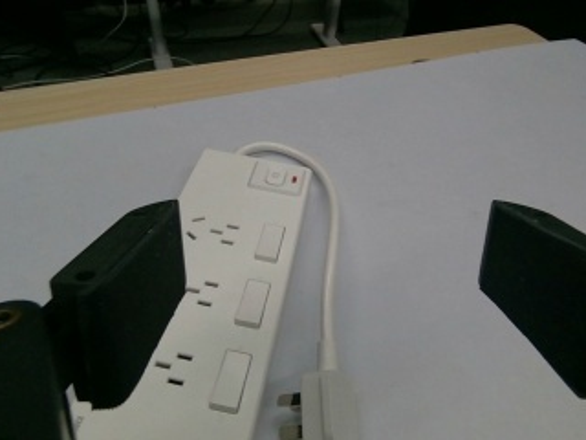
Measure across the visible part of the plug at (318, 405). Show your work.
True size ≈ 3.9 cm
Endpoints: (279, 405), (356, 405)
Apparent size = 356 - 279 = 77 px
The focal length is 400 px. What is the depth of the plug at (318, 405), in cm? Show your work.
Distance from the camera = focal length * true size / apparent size = 400 * 3.9 / 77 = 20.3 cm
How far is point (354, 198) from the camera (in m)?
0.319
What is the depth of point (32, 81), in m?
1.512
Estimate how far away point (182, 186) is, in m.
0.311
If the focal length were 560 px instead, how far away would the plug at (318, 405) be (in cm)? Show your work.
Distance from the camera = focal length * true size / apparent size = 560 * 3.9 / 77 = 28.4 cm
